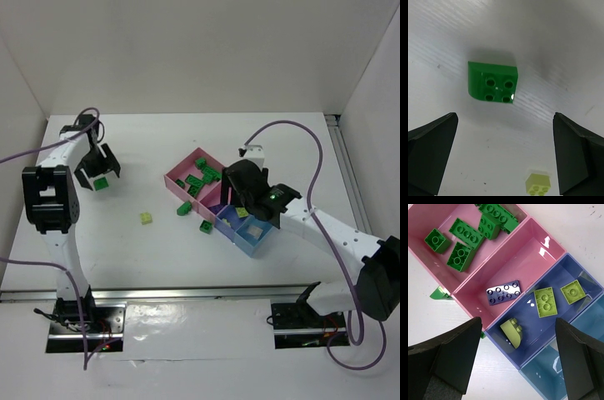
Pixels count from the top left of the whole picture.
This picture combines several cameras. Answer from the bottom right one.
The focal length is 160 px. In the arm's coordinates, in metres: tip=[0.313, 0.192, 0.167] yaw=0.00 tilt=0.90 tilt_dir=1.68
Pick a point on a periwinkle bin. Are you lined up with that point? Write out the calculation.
Periwinkle bin: pixel (562, 271)
Where the gripper would land, going straight down: (531, 312)
Error right in the image ~ 0.055 m
Error up in the image ~ 0.075 m
Image right, in the arm's axes = (cos(yaw), sin(yaw)) = (cos(0.00), sin(0.00)) = (1.000, 0.000)
Image up, in the arm's axes = (-sin(yaw), cos(yaw)) = (0.000, 1.000)
Move = error right * image right + error up * image up = 0.055 * (1.000, 0.000) + 0.075 * (0.000, 1.000) = (0.055, 0.075) m
New position = tip + move = (0.313, 0.192) + (0.055, 0.075) = (0.368, 0.267) m
Length of the move = sqrt(0.055**2 + 0.075**2) = 0.093 m
Lined up (within 0.02 m)? 0.093 >= 0.02, so no
